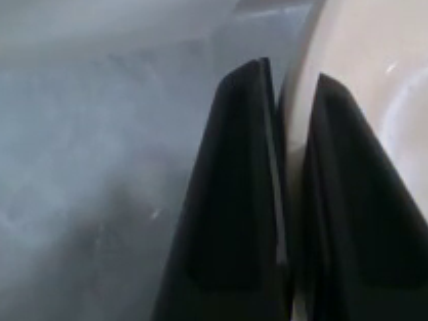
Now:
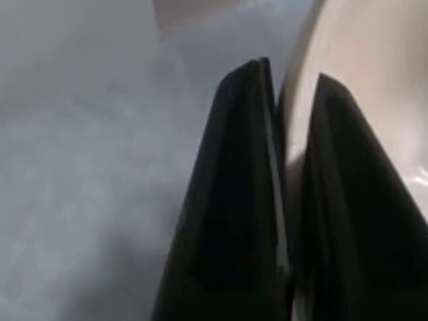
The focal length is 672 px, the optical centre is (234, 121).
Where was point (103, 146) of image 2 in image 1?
[124, 102]
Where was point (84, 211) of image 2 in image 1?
[94, 156]
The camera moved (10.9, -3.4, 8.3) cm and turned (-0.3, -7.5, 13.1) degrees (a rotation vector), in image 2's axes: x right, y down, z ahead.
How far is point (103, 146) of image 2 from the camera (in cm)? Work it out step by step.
Match in image 1: (124, 102)
Lens distortion: small
Corrected for the turn = (124, 102) rotated by (0.3, 7.5, -13.1) degrees = (210, 114)
Disparity in x = 210 - 103 = 107 px
Pixels from centre = 210 - 234 = -24 px
Depth = (focal length × move right - pixels from centre × move ahead) / disparity = (672 × 10.9 - (-24) × 8.3) / 107 = (7324.8 - (-199.2)) / 107 = 7524 / 107 = 70.3 cm
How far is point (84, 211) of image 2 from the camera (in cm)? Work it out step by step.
Match in image 1: (94, 156)
Lens distortion: small
Corrected for the turn = (94, 156) rotated by (0.3, 7.5, -13.1) degrees = (194, 172)
Disparity in x = 194 - 84 = 110 px
Pixels from centre = 194 - 234 = -40 px
Depth = (focal length × move right - pixels from centre × move ahead) / disparity = (672 × 10.9 - (-40) × 8.3) / 110 = (7324.8 - (-332)) / 110 = 7656.8 / 110 = 69.6 cm
